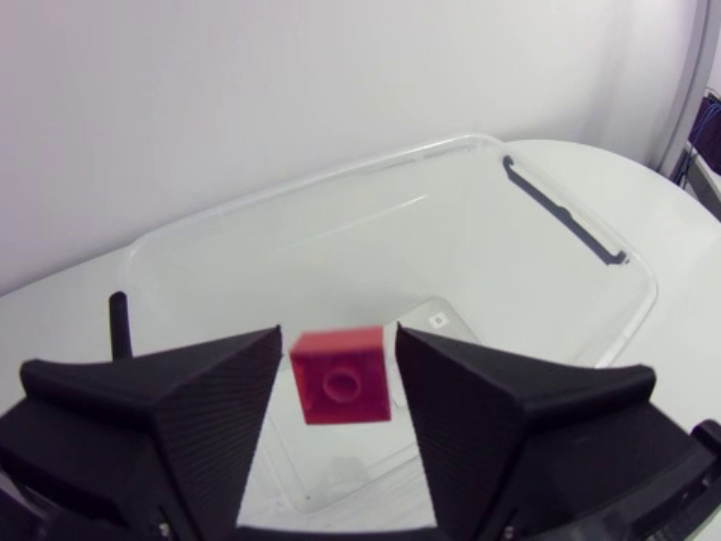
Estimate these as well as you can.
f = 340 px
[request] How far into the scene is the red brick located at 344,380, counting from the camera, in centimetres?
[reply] 9.7 centimetres
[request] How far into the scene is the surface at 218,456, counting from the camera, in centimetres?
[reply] 5.8 centimetres
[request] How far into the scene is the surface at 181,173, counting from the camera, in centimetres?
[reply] 38.7 centimetres
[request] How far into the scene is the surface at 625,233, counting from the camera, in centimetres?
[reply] 42.9 centimetres
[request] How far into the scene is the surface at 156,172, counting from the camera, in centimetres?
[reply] 36.8 centimetres
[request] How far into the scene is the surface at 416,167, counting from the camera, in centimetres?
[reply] 23.4 centimetres
